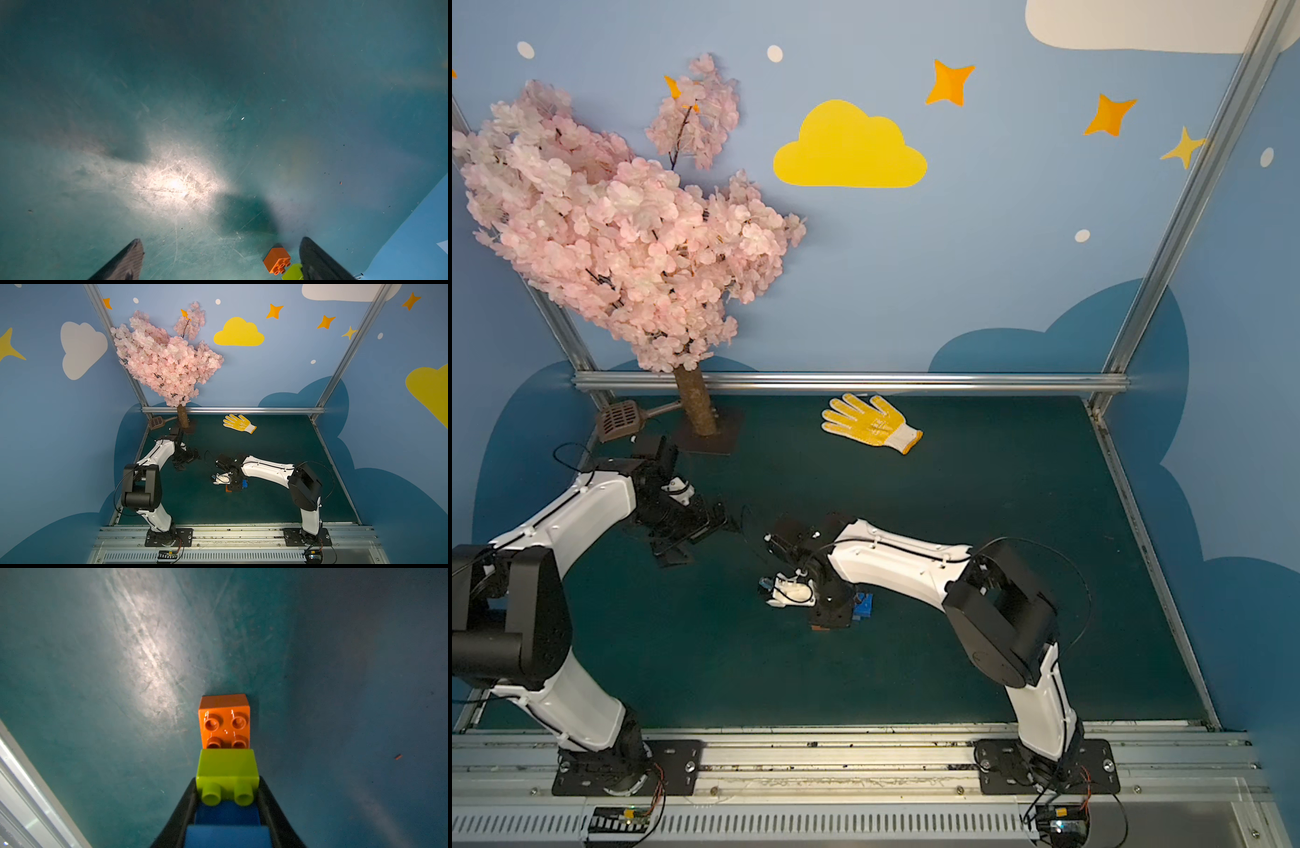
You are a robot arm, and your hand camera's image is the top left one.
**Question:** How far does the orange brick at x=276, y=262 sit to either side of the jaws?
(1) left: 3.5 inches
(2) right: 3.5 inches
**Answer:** 2

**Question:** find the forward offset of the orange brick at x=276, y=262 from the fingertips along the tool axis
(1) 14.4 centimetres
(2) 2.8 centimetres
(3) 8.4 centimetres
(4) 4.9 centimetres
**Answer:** 3

